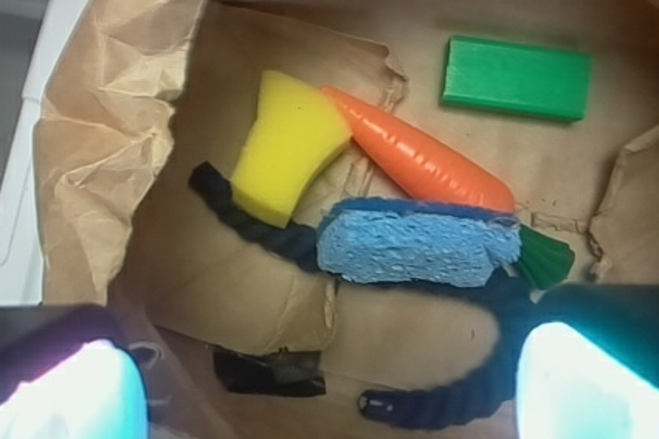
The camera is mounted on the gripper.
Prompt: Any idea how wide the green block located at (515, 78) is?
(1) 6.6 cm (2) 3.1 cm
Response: 2

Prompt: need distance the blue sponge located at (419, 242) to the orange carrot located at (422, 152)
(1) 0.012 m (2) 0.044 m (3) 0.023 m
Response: 2

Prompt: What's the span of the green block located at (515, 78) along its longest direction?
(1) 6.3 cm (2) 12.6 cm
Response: 1

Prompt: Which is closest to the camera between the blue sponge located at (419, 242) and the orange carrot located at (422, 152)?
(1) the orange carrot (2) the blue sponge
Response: 2

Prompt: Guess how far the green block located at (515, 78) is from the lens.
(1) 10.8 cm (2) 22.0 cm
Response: 2

